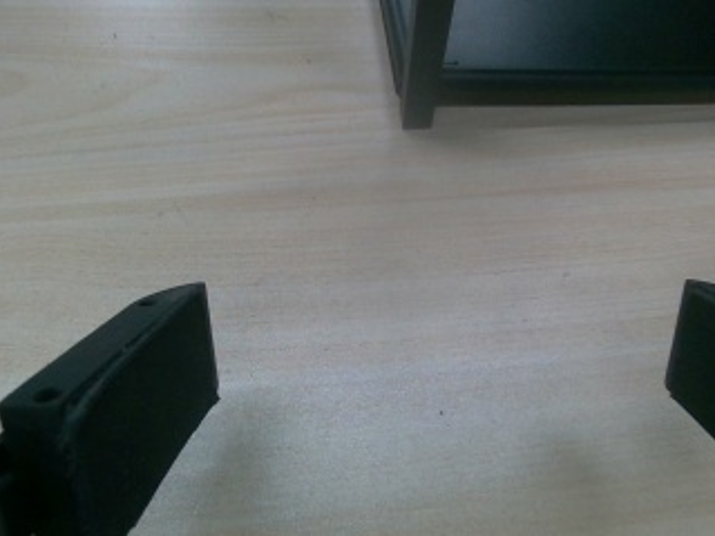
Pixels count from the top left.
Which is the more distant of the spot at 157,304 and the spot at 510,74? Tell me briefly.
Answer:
The more distant is the spot at 510,74.
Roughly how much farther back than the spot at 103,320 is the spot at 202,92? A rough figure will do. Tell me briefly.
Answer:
by 0.04 m
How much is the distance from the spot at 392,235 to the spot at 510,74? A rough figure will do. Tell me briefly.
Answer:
I get 0.07 m.
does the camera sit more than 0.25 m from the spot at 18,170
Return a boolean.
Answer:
false
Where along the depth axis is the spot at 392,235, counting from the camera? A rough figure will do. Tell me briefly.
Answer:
0.14 m from the camera.
